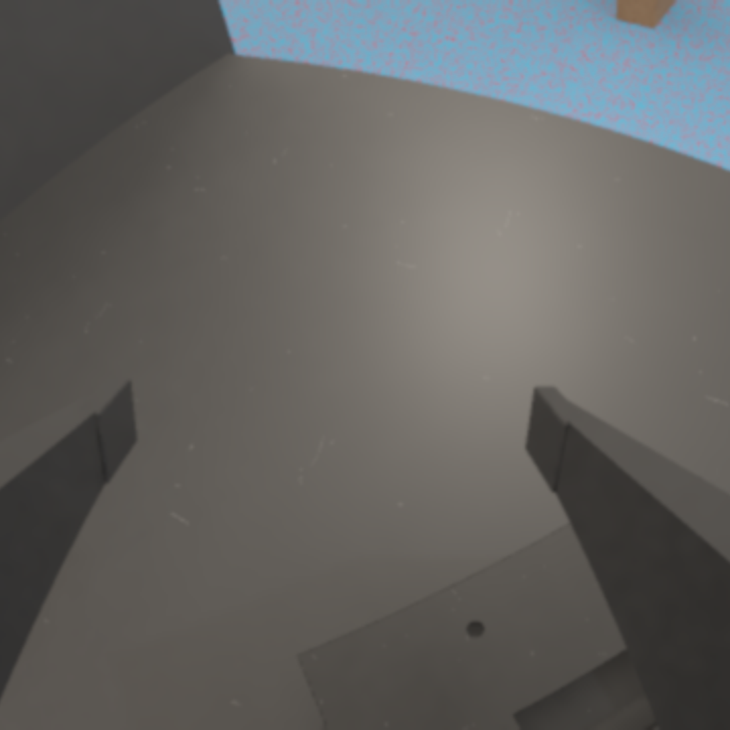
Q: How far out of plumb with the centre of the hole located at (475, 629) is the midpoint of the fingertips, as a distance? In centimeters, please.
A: 5.2 cm.
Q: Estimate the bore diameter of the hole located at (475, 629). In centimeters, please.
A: 0.6 cm.
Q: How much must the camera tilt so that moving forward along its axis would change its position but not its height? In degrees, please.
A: 52 degrees.
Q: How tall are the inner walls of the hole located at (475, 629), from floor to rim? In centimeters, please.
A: 0.4 cm.
